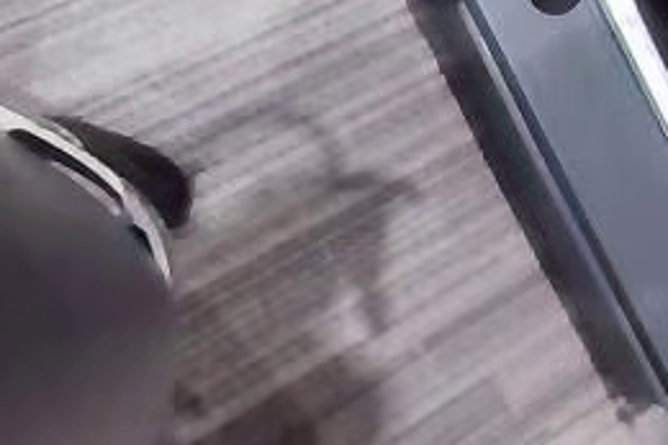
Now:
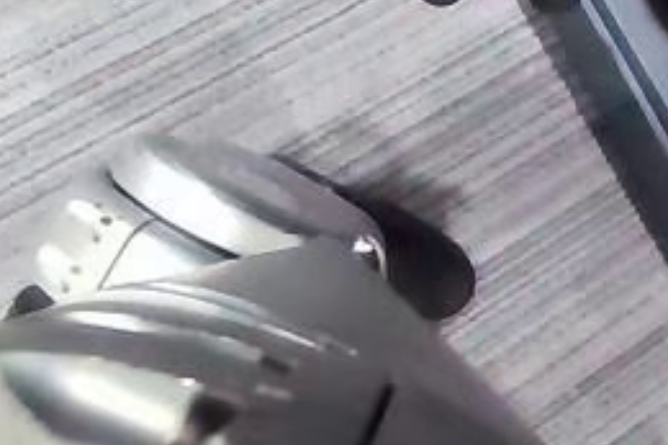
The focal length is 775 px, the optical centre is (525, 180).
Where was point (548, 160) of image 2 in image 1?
[405, 117]
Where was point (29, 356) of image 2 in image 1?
out of view
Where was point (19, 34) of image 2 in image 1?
out of view
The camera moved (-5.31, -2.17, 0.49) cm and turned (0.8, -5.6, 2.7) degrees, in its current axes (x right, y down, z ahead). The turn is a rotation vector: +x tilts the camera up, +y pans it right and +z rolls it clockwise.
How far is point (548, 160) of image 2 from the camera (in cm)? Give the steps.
Match in image 1: (405, 117)
Lens distortion: small
Corrected for the turn = (405, 117) rotated by (-0.8, 5.6, -2.7) degrees = (479, 132)
Parallax in x = 479 - 548 = -69 px
Pixels from centre = 479 - 525 = -46 px
Depth = (focal length * move right - pixels from centre * move ahead) / parallax = (775 * (-5.31) - (-46) * 0.49) / (-69) = (-4115.25 - (-22.54)) / (-69) = -4092.71 / (-69) = 59.3 cm
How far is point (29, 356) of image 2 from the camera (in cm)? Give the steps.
Match in image 1: out of view, so can't triangulate
Depth: about 11.5 cm
